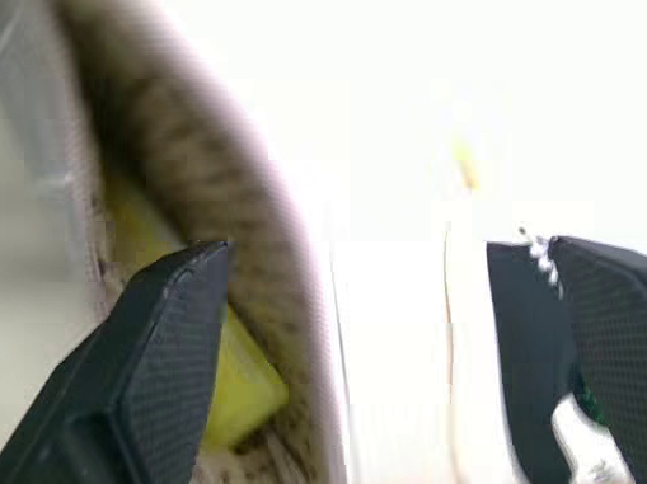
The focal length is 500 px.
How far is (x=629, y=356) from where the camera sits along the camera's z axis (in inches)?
2.83

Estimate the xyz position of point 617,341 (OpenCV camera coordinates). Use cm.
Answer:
(4.5, 1.5, 7.5)

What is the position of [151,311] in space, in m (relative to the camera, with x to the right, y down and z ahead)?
(-0.023, 0.009, 0.068)

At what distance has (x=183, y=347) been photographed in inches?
2.91

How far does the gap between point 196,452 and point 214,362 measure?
1.6 centimetres

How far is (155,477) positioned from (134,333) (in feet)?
0.061

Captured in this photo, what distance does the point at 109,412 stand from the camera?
5.7 cm

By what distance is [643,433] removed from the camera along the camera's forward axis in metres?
0.070

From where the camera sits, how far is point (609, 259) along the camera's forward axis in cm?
7.8

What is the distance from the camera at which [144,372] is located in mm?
63

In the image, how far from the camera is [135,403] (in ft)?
0.198

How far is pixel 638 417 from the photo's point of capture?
71mm

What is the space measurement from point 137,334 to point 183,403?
1.5cm

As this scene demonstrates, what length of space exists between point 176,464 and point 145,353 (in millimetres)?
19

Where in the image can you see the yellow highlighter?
(238, 390)
